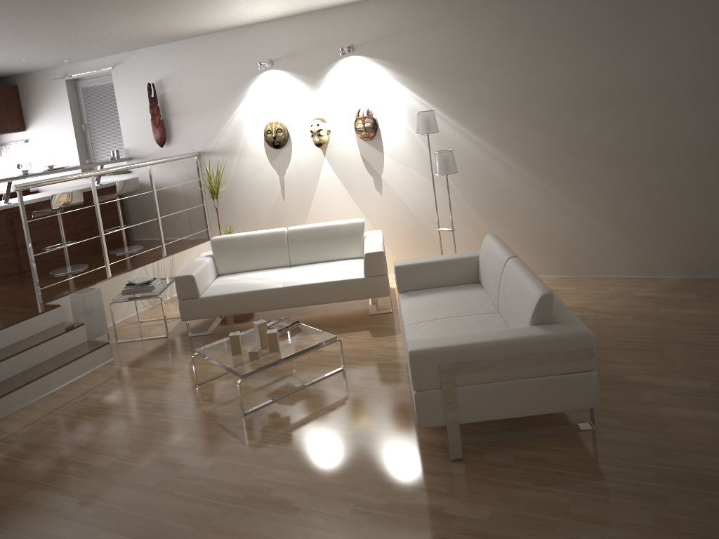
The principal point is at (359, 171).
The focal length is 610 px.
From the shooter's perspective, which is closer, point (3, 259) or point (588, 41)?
point (588, 41)

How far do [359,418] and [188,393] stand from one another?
1.33m

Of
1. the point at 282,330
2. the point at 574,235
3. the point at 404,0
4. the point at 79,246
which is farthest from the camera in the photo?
the point at 79,246

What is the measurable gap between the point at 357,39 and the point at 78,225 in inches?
155

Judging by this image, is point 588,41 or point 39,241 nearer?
point 588,41

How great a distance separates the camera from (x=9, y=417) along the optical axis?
4178 mm

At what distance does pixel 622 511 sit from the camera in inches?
99.2

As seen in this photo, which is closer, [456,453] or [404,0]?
[456,453]

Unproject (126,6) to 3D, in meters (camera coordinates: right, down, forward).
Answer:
(-1.85, -1.31, 4.89)

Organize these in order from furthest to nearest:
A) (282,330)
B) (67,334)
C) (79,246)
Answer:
(79,246)
(67,334)
(282,330)

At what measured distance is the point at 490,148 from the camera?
225 inches

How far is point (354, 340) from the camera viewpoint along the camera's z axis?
187 inches

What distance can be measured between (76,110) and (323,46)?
3.87 m

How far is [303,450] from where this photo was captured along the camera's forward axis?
3289 mm

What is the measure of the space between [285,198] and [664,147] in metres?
3.79

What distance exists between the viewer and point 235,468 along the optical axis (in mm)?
3200

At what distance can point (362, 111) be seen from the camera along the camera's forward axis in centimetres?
618

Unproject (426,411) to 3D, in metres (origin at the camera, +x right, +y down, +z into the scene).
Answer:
(0.33, 1.17, 2.99)

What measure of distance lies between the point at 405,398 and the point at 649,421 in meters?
1.34

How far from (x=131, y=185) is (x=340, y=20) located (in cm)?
313

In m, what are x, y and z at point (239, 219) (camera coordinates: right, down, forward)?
(-1.39, 0.56, 7.13)

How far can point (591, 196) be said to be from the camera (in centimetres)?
540

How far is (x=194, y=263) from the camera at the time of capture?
5.51 metres
